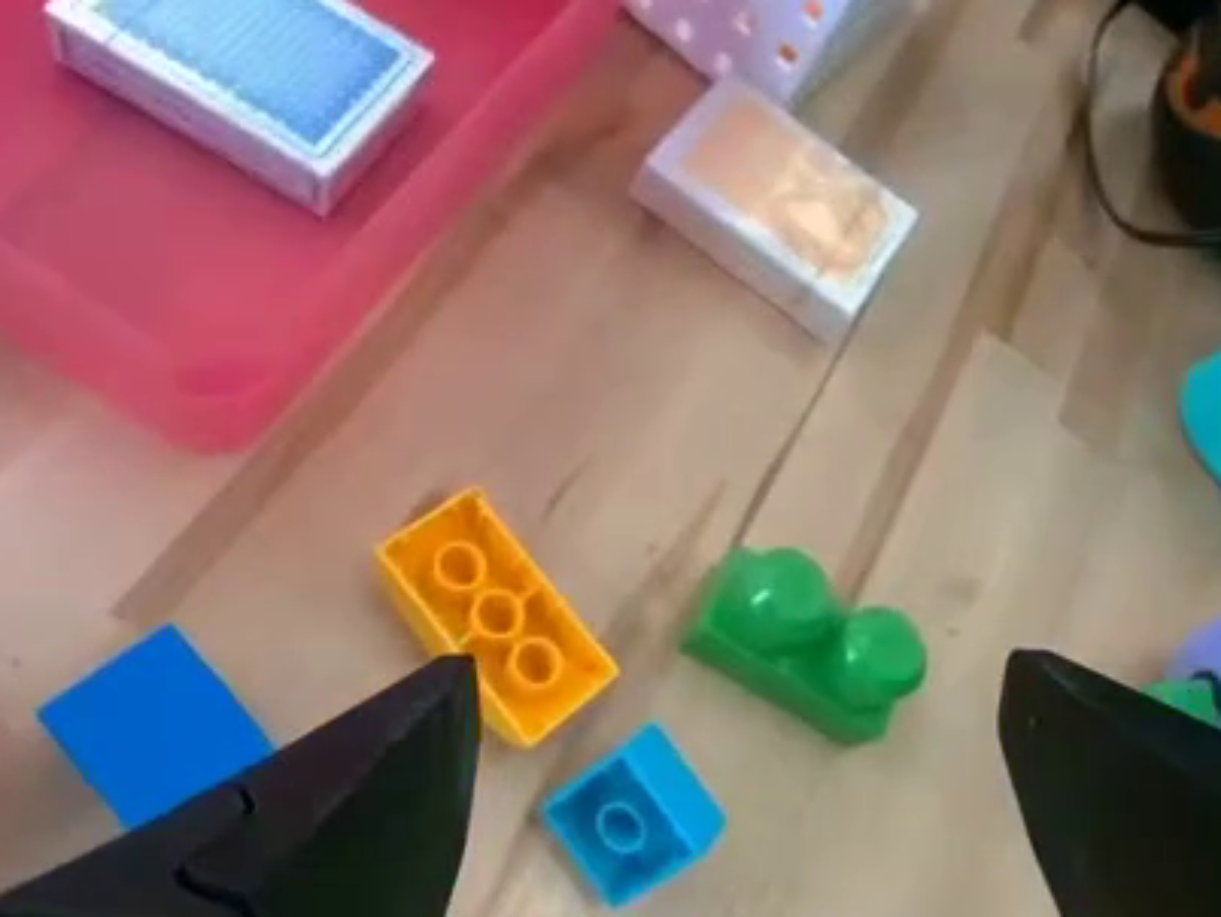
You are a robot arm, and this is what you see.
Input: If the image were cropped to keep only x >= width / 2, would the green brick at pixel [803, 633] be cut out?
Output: no
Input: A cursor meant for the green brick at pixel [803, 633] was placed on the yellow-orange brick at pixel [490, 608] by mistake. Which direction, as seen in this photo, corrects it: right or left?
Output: right
